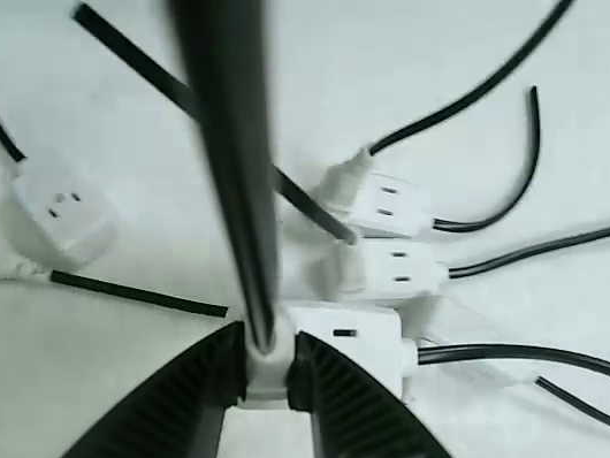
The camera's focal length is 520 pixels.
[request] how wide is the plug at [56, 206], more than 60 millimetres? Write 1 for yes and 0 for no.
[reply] 0
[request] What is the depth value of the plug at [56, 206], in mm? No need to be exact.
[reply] 230
